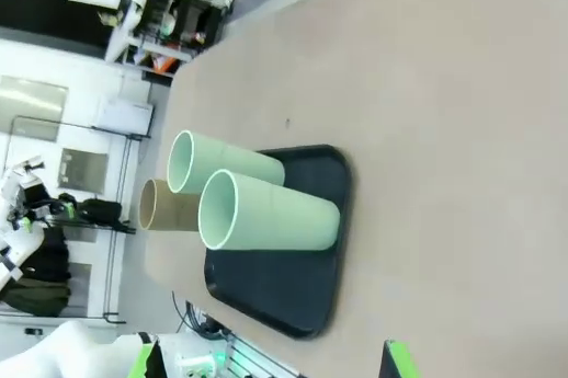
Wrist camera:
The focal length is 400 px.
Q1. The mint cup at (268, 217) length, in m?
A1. I'd say 0.17 metres.

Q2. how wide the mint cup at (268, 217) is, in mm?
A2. That'd be about 74 millimetres.

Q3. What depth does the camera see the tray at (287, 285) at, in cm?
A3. The tray at (287, 285) sits about 56 centimetres away.

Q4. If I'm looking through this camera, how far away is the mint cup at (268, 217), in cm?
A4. The mint cup at (268, 217) sits about 41 centimetres away.

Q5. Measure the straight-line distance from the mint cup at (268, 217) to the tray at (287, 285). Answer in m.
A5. Close to 0.18 metres.

